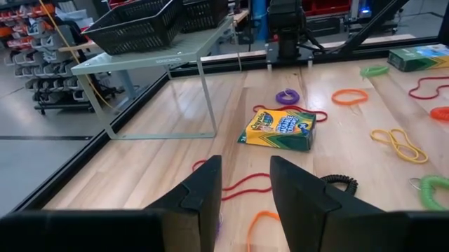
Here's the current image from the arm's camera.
hand lateral shift for the black basket at (139,27) ... Left by 0.144 meters
hand lateral shift for the grey-green stand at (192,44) ... Left by 0.066 meters
the yellow-green crayon box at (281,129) offset from gripper (L/R) ... Right by 0.074 meters
tool-frame up/down offset to the black basket at (139,27) ... Up by 0.082 meters
end effector to the grey-green stand axial ... 0.297 meters
gripper line to the grey-green stand, vertical (wrist cam) ... Up by 0.058 meters
